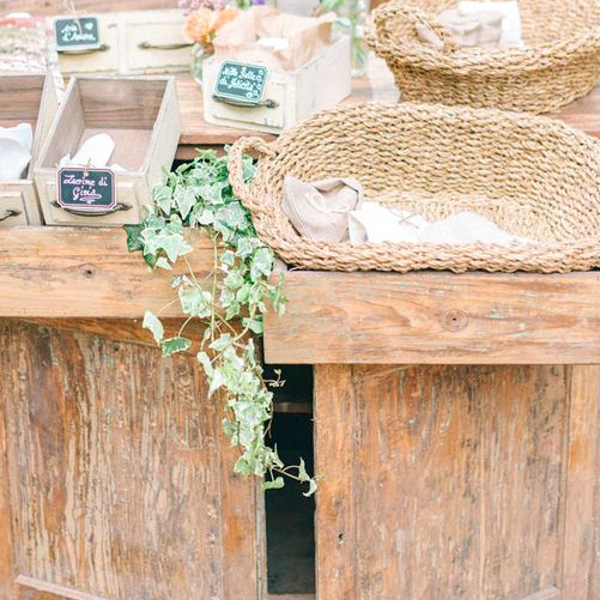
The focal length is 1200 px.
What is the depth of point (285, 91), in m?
2.580
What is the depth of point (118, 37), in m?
2.908
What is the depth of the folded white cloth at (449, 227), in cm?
241.6
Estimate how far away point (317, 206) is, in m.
2.402
